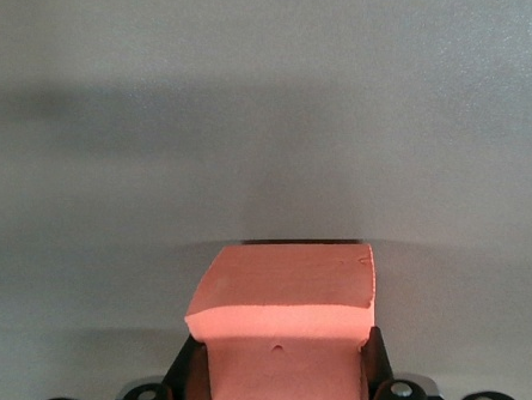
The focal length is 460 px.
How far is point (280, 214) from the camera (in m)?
0.201
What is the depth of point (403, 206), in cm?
19.5
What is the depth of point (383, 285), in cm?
20.4
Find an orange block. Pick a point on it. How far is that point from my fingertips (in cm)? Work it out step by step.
Where the fingertips would meet: at (285, 349), depth ≈ 16.4 cm
Orange block: at (282, 313), depth ≈ 13.9 cm
Forward = object depth - fingertip depth = 13.9 - 16.4 = -2.5 cm
Right of the fingertips ≈ 0.1 cm
Down from the fingertips ≈ -2.0 cm
Distance = √(forward² + right² + down²) = √((-2.5)² + 0.1² + (-2.0)²) = 3.2 cm
